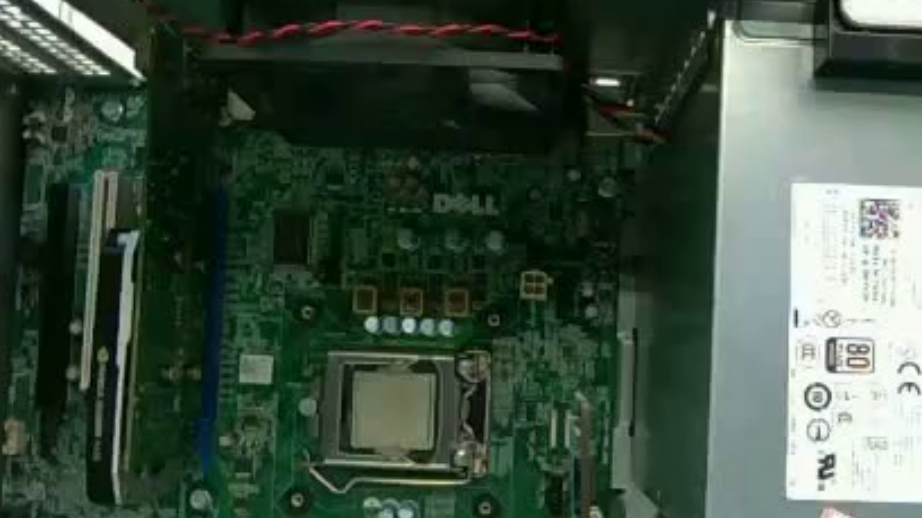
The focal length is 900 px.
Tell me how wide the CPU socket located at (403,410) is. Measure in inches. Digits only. 1.8
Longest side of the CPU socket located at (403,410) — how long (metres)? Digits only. 0.064
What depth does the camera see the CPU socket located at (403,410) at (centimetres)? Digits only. 35.3
